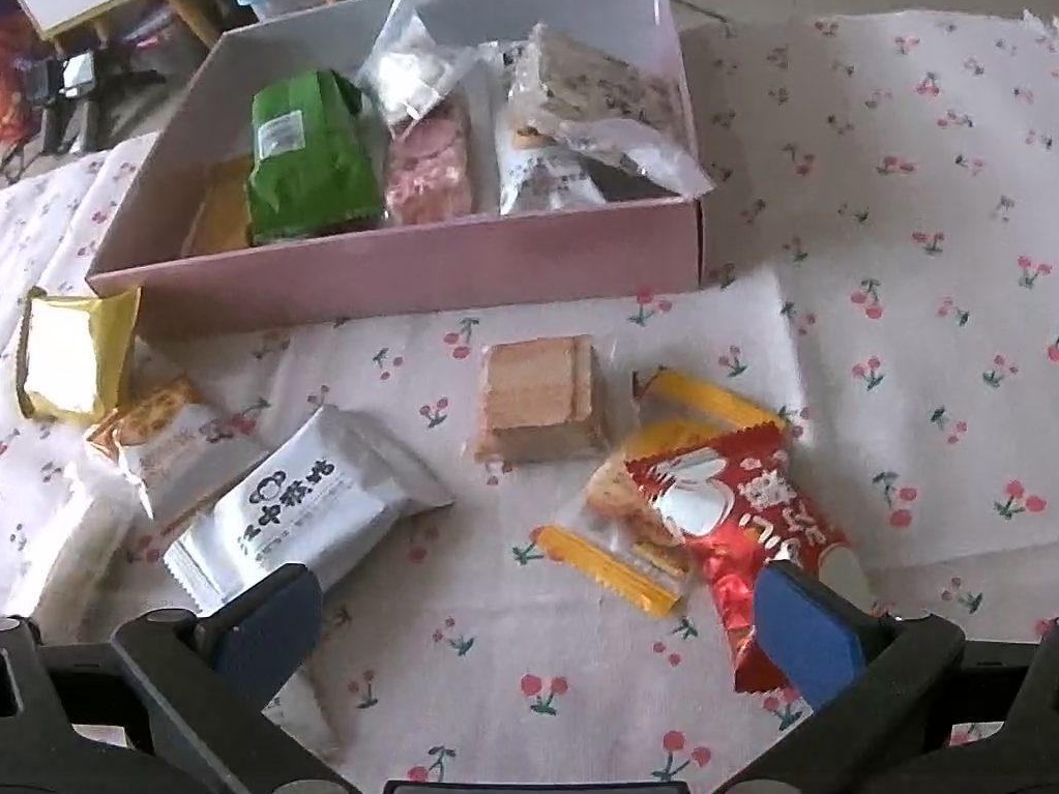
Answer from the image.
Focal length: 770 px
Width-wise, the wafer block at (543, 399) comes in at 0.039 m.
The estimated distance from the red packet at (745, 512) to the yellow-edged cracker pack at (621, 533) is 0.041 m.
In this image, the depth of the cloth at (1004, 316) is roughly 0.241 m.
